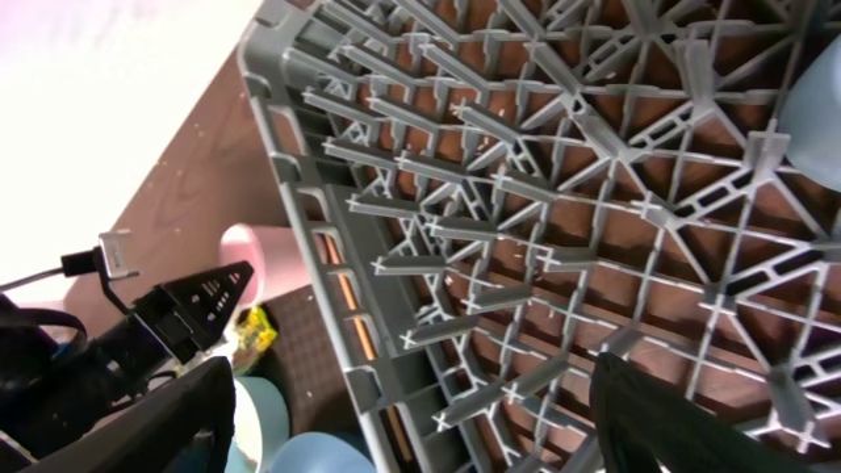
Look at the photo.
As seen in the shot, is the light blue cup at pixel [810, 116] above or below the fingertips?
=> above
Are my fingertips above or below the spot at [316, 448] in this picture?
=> above
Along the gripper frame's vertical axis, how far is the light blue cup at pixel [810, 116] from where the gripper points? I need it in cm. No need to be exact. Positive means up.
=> 4
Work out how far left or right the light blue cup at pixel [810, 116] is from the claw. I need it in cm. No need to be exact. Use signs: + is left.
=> -16
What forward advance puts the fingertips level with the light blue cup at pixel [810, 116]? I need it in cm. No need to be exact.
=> 11
